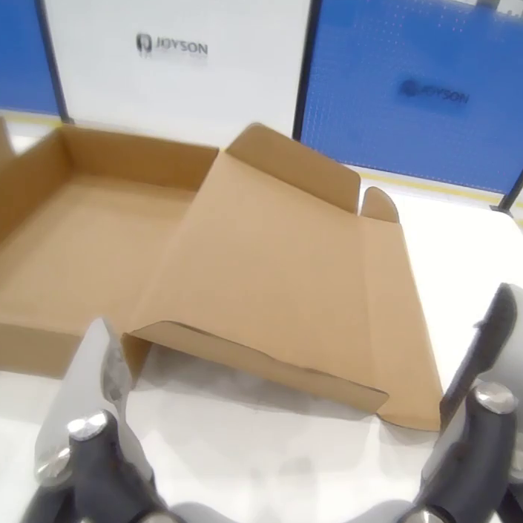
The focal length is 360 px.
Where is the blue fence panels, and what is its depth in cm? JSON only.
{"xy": [428, 72], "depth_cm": 194.0}
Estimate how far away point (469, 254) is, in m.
0.494
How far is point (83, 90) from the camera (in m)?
2.145
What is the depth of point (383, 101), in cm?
206.4
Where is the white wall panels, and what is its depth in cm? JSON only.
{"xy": [171, 45], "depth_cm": 194.7}
